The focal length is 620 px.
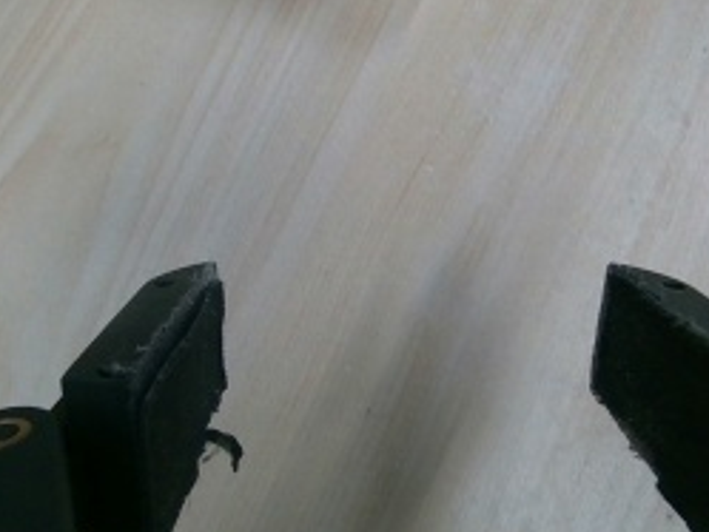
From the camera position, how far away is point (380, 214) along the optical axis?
15.6 cm

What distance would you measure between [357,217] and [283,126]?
0.102 ft

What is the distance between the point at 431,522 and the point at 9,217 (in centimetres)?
12.9

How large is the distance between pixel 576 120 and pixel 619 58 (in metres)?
0.02

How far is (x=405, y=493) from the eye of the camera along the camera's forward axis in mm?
145

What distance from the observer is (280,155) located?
0.16 m

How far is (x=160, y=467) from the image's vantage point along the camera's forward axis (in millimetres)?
73

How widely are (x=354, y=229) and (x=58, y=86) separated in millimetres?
88

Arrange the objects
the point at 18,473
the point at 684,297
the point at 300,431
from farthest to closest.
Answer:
the point at 300,431
the point at 684,297
the point at 18,473

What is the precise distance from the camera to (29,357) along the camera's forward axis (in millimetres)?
151

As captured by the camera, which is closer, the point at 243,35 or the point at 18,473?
the point at 18,473

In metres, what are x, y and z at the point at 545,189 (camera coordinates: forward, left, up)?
(0.157, -0.048, 0.020)

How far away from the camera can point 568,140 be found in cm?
15.9

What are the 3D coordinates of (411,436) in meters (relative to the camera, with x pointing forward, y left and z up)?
(0.147, -0.014, -0.041)

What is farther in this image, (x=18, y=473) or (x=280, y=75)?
(x=280, y=75)

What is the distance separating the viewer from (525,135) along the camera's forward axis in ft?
0.52

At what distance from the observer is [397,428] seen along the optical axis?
0.483ft

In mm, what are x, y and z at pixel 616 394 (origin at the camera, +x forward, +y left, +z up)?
(95, -41, -20)

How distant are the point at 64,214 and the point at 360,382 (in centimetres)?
8.7

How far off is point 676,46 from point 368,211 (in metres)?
0.09

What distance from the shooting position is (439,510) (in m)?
0.14

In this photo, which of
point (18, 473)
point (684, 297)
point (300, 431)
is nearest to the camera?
point (18, 473)

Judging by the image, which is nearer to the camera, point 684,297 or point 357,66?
point 684,297
